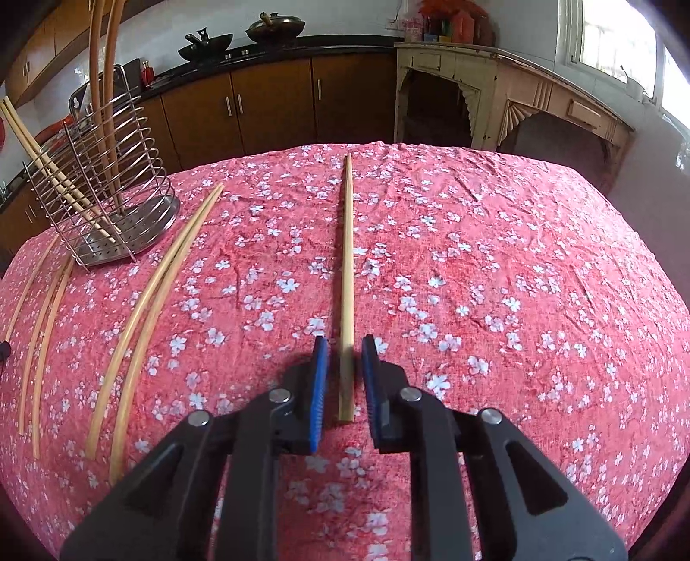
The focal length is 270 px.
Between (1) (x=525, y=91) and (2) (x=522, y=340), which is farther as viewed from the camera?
(1) (x=525, y=91)

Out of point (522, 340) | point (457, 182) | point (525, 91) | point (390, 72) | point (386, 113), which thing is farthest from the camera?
point (386, 113)

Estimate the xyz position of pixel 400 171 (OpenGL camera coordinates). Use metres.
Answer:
(0.058, 0.113, -0.252)

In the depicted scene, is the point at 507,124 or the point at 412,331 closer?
the point at 412,331

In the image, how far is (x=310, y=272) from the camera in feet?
0.541

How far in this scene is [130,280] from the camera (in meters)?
0.161

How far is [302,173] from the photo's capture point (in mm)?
247

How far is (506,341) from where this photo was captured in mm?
129

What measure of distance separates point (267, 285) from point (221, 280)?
0.034 meters

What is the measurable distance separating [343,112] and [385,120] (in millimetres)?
221

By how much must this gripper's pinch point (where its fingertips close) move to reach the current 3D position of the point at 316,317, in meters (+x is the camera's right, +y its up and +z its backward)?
(-0.016, 0.017, -0.013)

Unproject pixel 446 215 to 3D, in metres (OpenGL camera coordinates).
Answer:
(0.085, 0.054, -0.204)

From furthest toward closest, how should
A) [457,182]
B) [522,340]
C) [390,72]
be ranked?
[390,72] → [457,182] → [522,340]

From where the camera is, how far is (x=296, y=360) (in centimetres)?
12.6

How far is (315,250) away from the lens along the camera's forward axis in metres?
0.177

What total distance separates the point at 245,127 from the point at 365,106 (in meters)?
0.597

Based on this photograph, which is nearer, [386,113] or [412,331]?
[412,331]

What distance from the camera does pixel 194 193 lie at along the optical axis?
9.28 inches

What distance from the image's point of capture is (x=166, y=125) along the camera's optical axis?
36.70 inches

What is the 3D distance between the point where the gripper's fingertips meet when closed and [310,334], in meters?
0.022

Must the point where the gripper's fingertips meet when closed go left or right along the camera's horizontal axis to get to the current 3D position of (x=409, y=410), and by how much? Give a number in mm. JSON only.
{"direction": "right", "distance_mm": 17}

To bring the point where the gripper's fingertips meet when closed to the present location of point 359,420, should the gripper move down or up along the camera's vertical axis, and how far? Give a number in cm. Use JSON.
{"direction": "down", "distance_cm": 2.5}

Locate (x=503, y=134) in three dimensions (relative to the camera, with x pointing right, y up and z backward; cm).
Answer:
(39.9, 36.8, -49.8)

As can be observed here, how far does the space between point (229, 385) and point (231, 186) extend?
201 mm

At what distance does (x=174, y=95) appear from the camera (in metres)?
0.831

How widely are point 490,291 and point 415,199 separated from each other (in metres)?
0.107

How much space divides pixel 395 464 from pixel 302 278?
115 millimetres
